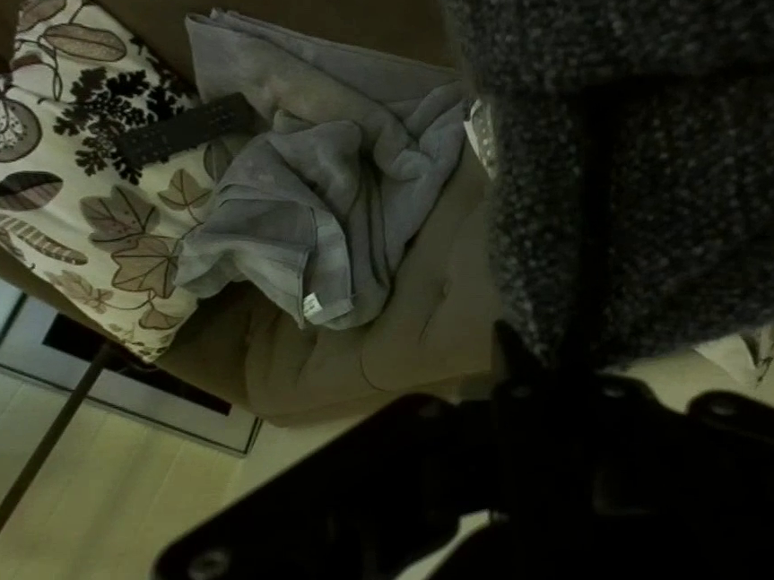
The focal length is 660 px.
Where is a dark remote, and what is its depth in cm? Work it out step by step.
Location: (186, 131)
Edges: (118, 152), (255, 110)
Size in pixels = sqrt((255 - 118)**2 + (152 - 110)**2) = 143 px
Real size ~ 17.9 cm
Depth = focal length * real size / size in pixels = 660 * 17.9 / 143 = 82.6 cm
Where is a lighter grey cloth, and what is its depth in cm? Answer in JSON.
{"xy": [322, 199], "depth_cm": 84.0}
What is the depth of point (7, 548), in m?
1.126
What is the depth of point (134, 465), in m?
1.286
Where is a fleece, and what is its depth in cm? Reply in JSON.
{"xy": [734, 189], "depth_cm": 11.4}
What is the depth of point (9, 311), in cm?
121.6
